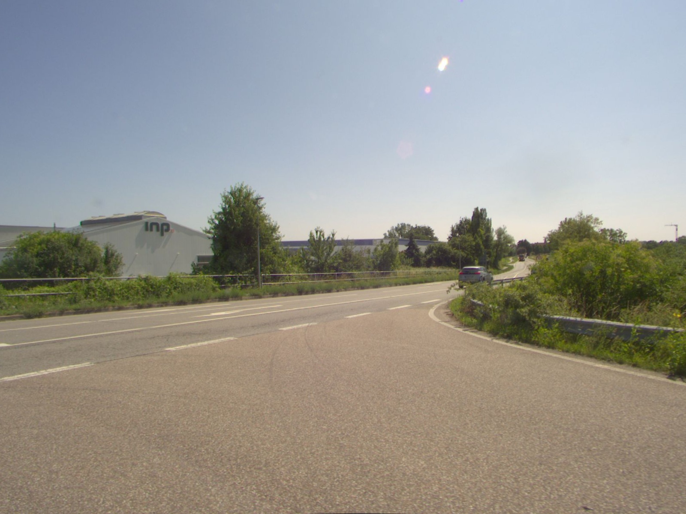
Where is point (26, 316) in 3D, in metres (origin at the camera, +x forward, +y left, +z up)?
(14.84, 10.87, -1.98)

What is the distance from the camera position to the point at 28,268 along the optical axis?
27260mm

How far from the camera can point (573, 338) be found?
7.63 m

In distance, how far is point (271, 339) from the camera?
895cm

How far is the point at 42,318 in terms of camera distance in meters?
14.2

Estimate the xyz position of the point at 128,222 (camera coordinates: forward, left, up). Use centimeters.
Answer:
(5468, 2727, 424)

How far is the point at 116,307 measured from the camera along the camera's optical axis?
1737 cm

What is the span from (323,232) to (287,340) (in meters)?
27.8

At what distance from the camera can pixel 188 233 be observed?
2402 inches

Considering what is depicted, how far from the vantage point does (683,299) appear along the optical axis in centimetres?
1050

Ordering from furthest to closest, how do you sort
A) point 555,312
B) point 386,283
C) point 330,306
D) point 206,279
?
point 386,283 > point 206,279 > point 330,306 > point 555,312

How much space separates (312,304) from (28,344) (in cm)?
1062

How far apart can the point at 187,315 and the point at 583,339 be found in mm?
11558

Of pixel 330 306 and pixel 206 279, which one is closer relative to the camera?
pixel 330 306

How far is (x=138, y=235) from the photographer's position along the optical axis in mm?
55108

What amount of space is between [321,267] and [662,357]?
104ft

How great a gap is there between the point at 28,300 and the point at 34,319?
14.0ft

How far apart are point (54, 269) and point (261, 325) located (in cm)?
2358

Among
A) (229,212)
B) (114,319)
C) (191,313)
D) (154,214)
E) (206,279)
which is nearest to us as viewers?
(114,319)

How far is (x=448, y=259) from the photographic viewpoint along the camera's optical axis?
247 feet

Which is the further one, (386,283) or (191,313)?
(386,283)

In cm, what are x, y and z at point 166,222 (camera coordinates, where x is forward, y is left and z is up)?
(5835, 2394, 452)

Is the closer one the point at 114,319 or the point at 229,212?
the point at 114,319
